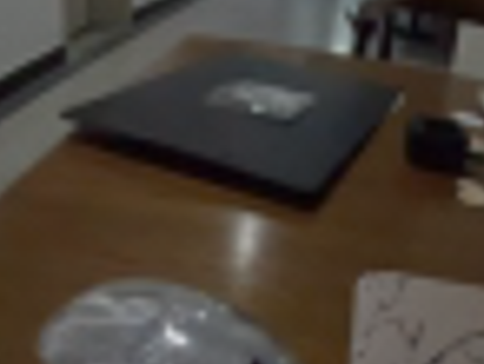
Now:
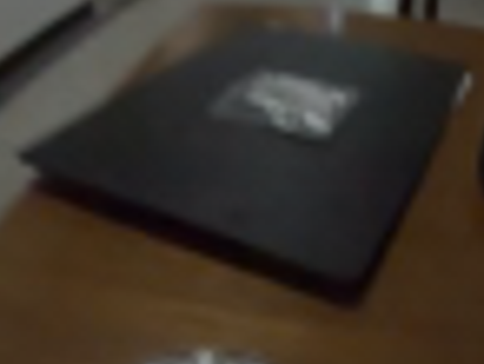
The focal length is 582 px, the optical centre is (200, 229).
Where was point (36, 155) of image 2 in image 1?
[75, 113]
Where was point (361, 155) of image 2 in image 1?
[316, 131]
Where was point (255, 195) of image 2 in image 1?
[240, 146]
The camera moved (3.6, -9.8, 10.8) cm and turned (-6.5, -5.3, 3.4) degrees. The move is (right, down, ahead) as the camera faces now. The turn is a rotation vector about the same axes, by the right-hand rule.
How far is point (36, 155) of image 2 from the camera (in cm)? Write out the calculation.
In image 1: (75, 113)
Lens distortion: too large to triangulate
Depth ~ 36.1 cm
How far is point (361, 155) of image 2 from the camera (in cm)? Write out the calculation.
In image 1: (316, 131)
Lens distortion: too large to triangulate
Depth ~ 35.1 cm
